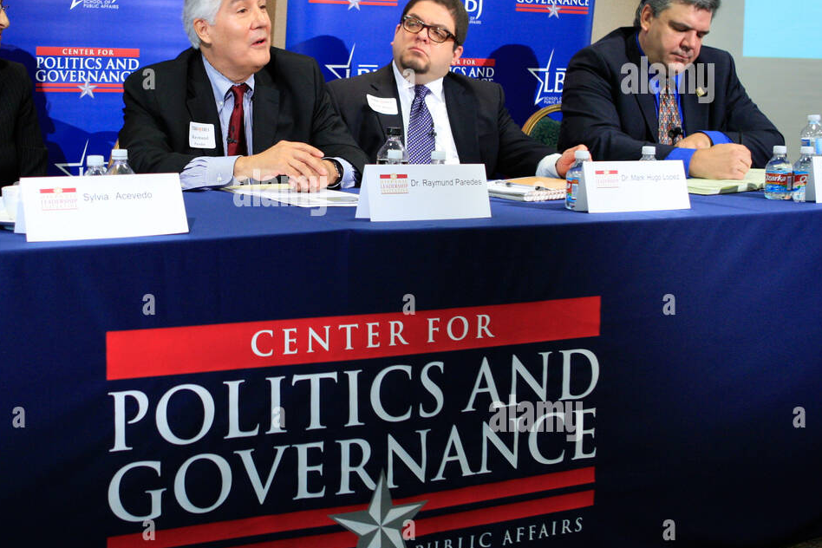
The photo places the man with white hair at (x=234, y=99) at a depth of 2.6 meters.
The camera is separated from the paper document on table at (x=290, y=196) by 2.0 meters.
The depth at the man in dark suit at (x=440, y=100) is 2.9 meters.
From the viewpoint of this photo, point (x=356, y=22) is 3.6 meters away.
Of point (x=577, y=100) and point (x=519, y=98), the camera is closer to point (x=577, y=100).
